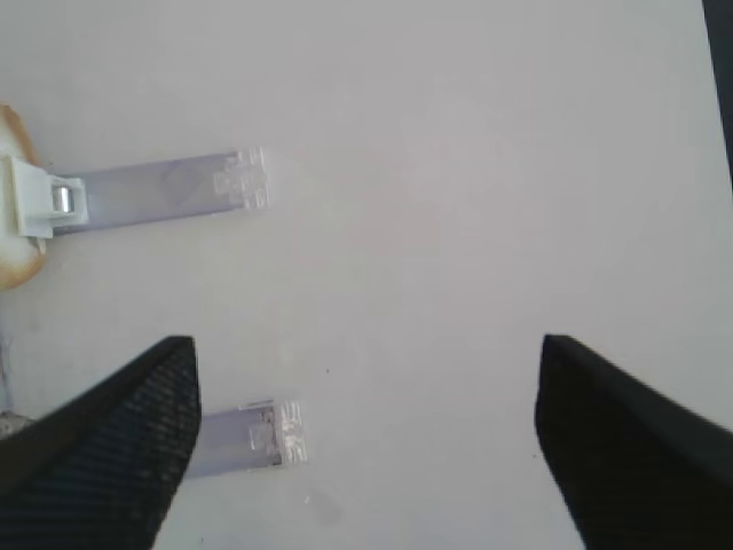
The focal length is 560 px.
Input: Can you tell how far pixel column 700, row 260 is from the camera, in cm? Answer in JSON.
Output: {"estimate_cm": 34.0}
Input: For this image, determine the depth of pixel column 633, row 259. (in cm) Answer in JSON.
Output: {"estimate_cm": 33.8}
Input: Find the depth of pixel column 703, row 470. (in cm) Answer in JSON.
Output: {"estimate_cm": 6.9}
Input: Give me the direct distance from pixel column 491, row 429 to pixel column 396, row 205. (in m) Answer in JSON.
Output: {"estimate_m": 0.145}
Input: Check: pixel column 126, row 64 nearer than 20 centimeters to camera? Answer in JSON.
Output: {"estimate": false}
